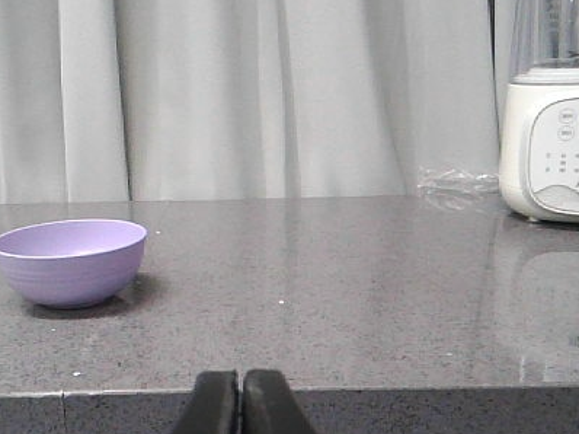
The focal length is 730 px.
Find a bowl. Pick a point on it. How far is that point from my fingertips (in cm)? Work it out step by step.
Where the fingertips would meet: pixel (243, 425), depth ~ 12.0 cm
Bowl: pixel (63, 262), depth ~ 57.8 cm
Ahead = object depth - fingertip depth = 57.8 - 12.0 = 45.8 cm
Right of the fingertips ~ -14.3 cm
Down from the fingertips ~ -1.5 cm
Distance = sqrt(ahead**2 + right**2 + down**2) = sqrt(45.8**2 + (-14.3)**2 + (-1.5)**2) = 48.0 cm
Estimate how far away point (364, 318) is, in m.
0.59
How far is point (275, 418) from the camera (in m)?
0.10
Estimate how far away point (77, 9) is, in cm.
102.1
